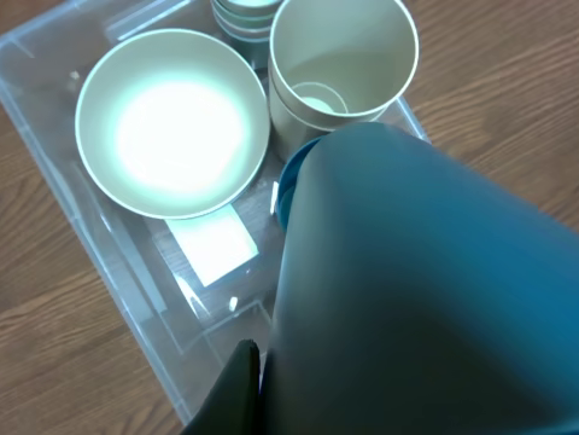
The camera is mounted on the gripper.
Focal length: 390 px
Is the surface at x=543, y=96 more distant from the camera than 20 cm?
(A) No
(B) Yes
B
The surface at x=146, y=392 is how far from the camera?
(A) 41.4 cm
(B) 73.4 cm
A
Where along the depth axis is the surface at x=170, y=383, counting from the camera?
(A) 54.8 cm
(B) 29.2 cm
B
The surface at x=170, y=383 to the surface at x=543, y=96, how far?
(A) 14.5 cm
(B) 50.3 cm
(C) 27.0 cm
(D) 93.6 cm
B
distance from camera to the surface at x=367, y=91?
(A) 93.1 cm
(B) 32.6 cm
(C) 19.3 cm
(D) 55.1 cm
B
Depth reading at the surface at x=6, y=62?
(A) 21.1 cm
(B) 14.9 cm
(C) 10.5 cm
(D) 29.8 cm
D
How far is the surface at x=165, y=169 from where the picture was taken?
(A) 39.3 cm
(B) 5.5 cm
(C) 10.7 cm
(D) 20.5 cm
A
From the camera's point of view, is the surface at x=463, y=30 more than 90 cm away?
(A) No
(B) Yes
A
